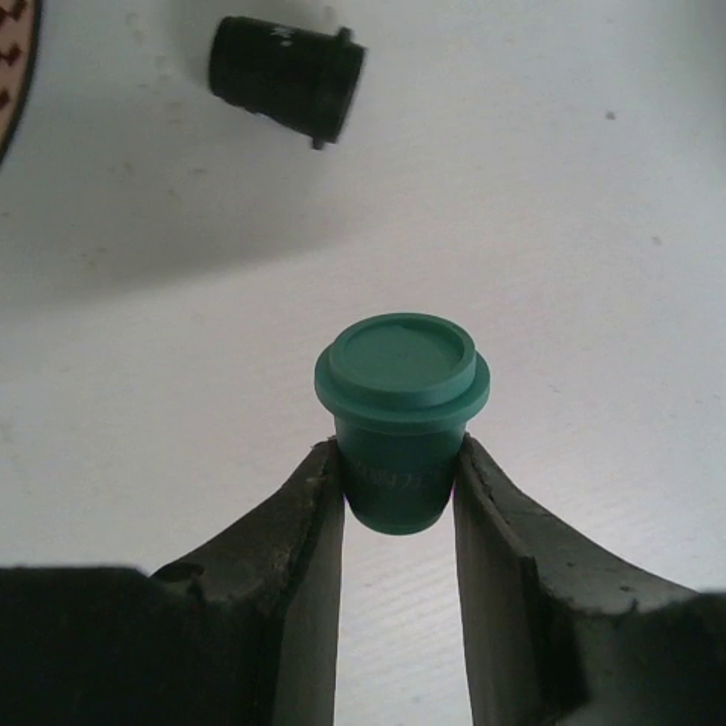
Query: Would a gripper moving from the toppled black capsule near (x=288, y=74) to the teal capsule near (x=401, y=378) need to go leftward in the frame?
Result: no
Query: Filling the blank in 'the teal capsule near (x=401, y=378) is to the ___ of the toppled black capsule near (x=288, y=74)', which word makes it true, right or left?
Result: right
